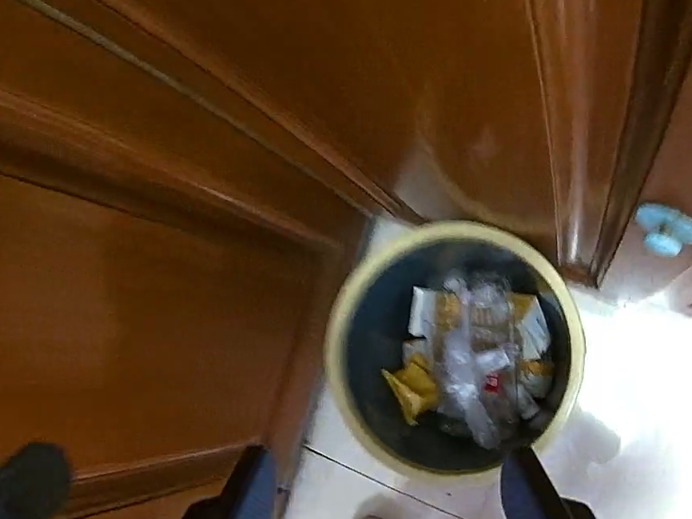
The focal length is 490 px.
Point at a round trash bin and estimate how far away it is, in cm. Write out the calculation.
Location: (370, 313)
Edges: (342, 413), (566, 286)
Span in pixels = √((566 - 342)² + (413 - 286)²) = 257 px
True span ≈ 24.0 cm
Depth = focal length × true span / span in pixels = 490 × 24.0 / 257 = 45.8 cm
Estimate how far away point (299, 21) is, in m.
0.164
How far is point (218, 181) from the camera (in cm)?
38.1
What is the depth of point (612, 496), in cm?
57.2
